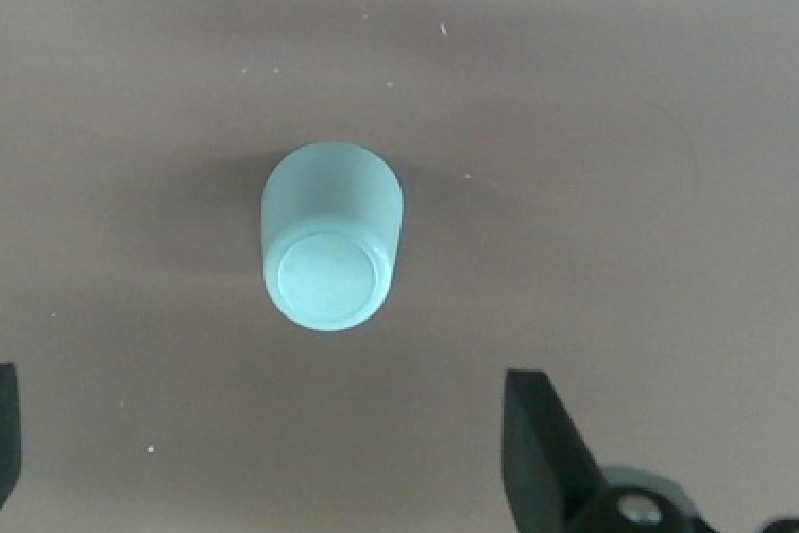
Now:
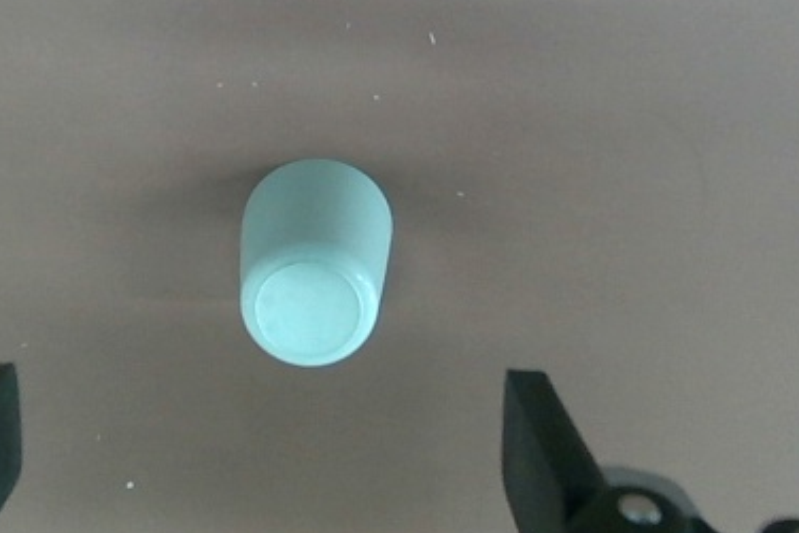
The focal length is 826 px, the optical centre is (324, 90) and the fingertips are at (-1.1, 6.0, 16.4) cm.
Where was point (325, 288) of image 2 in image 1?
[343, 258]
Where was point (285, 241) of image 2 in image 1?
[306, 213]
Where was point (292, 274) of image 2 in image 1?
[312, 244]
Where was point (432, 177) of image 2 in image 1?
[441, 160]
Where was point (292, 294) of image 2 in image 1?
[312, 262]
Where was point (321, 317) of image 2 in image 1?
[339, 284]
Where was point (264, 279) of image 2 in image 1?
[286, 248]
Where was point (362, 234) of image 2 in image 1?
[377, 209]
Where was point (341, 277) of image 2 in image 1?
[357, 247]
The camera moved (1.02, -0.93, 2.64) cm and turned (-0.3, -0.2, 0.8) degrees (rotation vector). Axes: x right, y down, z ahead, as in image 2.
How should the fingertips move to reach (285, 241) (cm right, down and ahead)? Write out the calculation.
Match in image 1: (306, 213)
Lens distortion: small
With the camera's turn undone = (306, 213) rotated by (0.3, 0.2, -0.8) degrees = (311, 209)
Parallax in y = 209 - 241 = -32 px
Pixels from centre = 209 - 90 = 119 px
Depth = (focal length * move down - pixels from centre * move ahead) / parallax = (826 * (-0.93) - 119 * 2.64) / (-32) = (-768.18 - 314.16) / (-32) = -1082.34 / (-32) = 33.8 cm
Right of the camera = (x - centre x) * depth / focal length = (285 - 324) * 33.8 / 826 = -1.6 cm
Down from the camera = (y - centre y) * depth / focal length = (241 - 90) * 33.8 / 826 = 6.2 cm
Offset = (right, down, depth) - fingertips = (-1.6, 6.2, 33.8) - (-1.1, 6.0, 16.4) = (-0.5, 0.2, 17.4) cm
Between the fingers? no
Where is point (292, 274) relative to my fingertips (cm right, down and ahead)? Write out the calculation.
Match in image 1: (312, 244)
Lens distortion: small
With the camera's turn undone = (312, 244) rotated by (0.3, 0.2, -0.8) degrees = (317, 240)
Parallax in y = 240 - 274 = -34 px
Pixels from centre = 240 - 90 = 150 px
Depth = (focal length * move down - pixels from centre * move ahead) / parallax = (826 * (-0.93) - 150 * 2.64) / (-34) = (-768.18 - 396) / (-34) = -1164.18 / (-34) = 34.2 cm
Right of the camera = (x - centre x) * depth / focal length = (292 - 324) * 34.2 / 826 = -1.3 cm
Down from the camera = (y - centre y) * depth / focal length = (274 - 90) * 34.2 / 826 = 7.6 cm
Offset = (right, down, depth) - fingertips = (-1.3, 7.6, 34.2) - (-1.1, 6.0, 16.4) = (-0.2, 1.6, 17.8) cm
Between the fingers? no
